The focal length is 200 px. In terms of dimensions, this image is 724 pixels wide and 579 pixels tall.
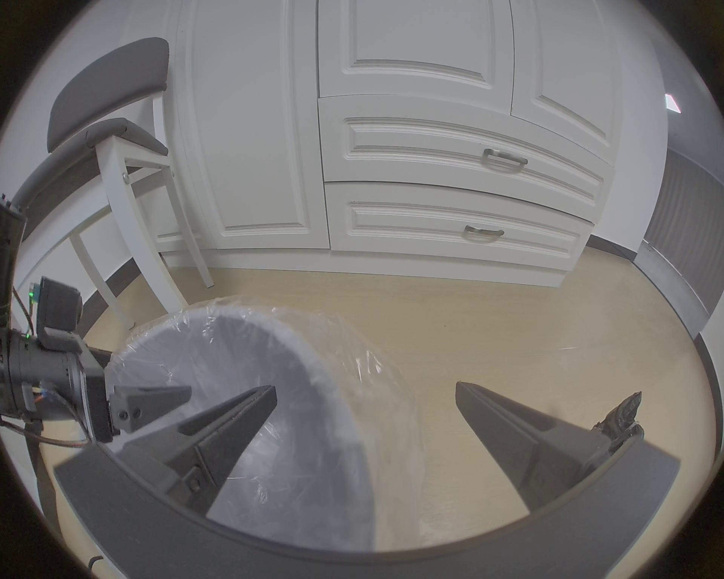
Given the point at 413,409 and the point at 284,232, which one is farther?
the point at 284,232

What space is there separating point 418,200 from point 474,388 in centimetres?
42.9

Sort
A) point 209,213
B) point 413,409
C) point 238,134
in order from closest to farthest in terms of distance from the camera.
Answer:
point 413,409
point 238,134
point 209,213

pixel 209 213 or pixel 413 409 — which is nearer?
pixel 413 409

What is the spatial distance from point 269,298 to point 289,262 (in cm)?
13.4

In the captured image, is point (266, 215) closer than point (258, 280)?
Yes

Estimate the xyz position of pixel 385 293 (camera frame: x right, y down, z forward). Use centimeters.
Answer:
(6.2, 0.8, 51.9)

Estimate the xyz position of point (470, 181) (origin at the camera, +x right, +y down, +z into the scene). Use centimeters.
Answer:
(23.9, -24.1, 36.6)

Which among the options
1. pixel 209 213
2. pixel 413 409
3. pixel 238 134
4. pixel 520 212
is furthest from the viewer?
pixel 209 213

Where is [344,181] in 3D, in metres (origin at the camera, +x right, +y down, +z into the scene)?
(-0.041, -0.245, 0.406)

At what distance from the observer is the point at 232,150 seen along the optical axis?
35.9 cm

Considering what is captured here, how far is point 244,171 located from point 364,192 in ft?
1.017

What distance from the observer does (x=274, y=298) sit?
0.506 meters

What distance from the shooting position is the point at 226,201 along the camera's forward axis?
1.474 feet

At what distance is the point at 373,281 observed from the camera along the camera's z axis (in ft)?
1.830

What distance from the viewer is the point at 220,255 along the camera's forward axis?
0.583m

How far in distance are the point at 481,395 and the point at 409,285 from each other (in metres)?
0.481

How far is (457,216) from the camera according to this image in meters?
0.429

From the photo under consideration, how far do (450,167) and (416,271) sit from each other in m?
0.288

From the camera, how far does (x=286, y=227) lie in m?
0.498

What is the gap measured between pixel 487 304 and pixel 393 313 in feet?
0.872

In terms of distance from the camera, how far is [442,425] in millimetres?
266

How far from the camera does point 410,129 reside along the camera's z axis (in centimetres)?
31.7
